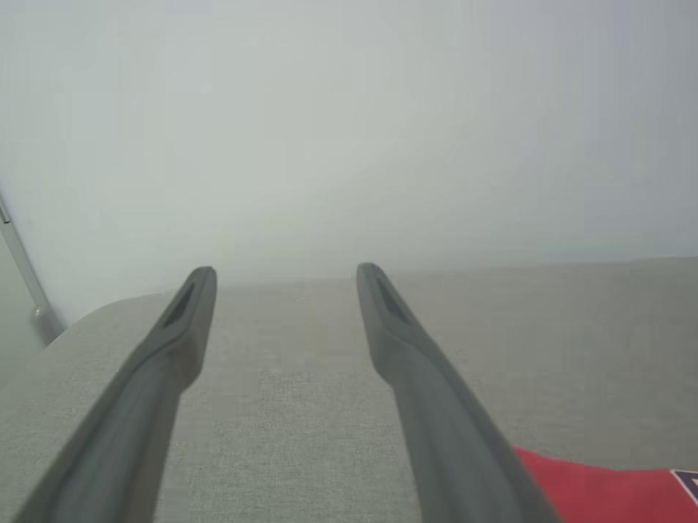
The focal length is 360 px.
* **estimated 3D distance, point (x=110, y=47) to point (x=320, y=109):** 14.0 inches
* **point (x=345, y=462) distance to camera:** 10.1 inches
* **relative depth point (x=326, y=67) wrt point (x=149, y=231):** -3.9 inches
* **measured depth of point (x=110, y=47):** 20.2 inches
